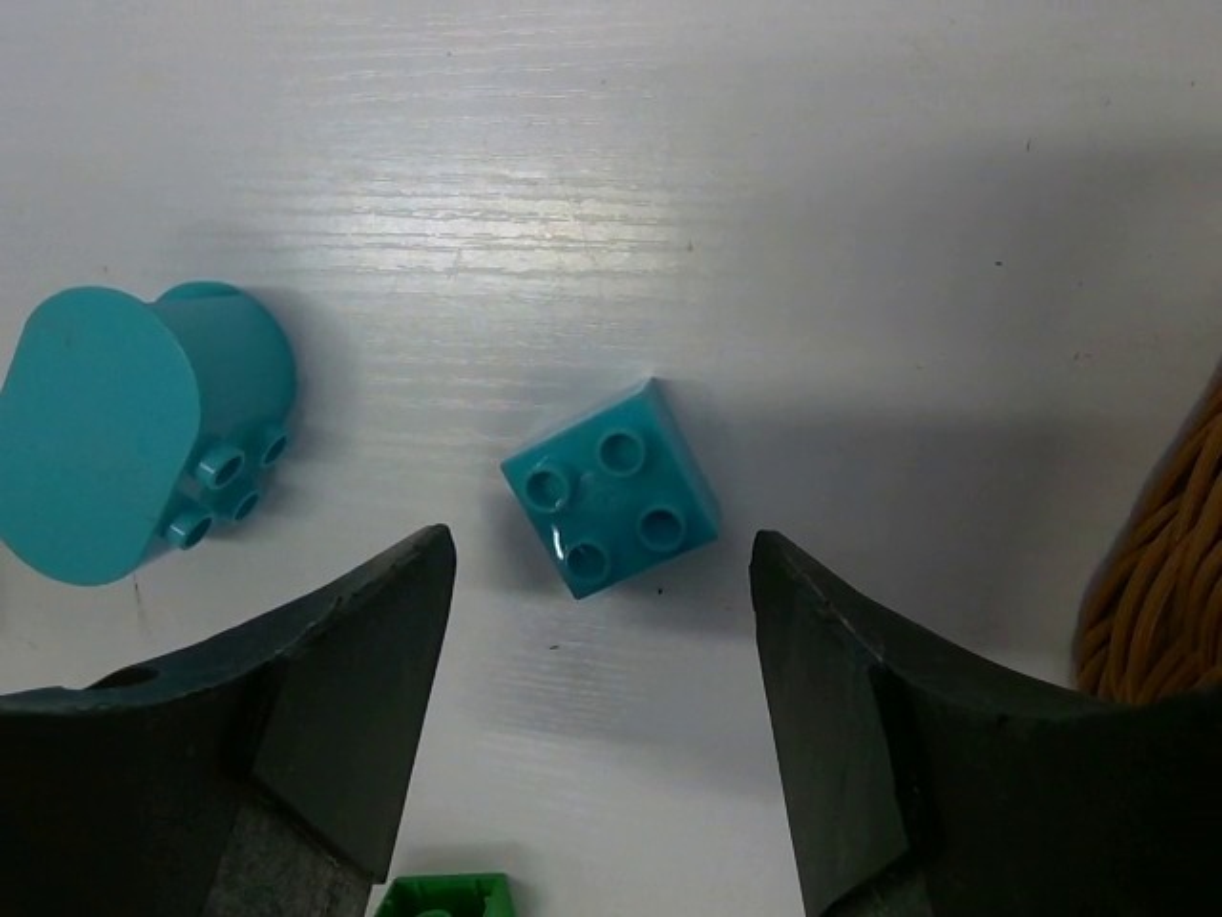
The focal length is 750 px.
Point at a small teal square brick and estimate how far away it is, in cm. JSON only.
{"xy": [611, 511], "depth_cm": 14.0}
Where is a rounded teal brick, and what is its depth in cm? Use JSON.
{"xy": [136, 432], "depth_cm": 13.4}
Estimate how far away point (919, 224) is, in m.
0.137
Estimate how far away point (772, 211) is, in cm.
13.9
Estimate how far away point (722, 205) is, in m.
0.140
